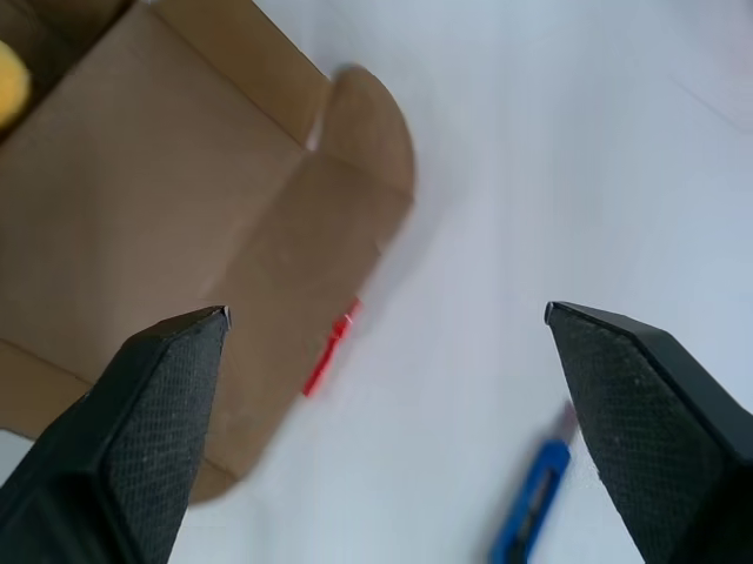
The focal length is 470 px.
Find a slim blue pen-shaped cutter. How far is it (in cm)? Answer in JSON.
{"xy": [515, 539], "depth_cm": 19.3}
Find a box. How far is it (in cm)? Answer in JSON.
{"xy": [220, 94], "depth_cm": 22.8}
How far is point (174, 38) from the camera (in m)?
0.219
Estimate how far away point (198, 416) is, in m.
0.086
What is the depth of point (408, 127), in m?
0.236
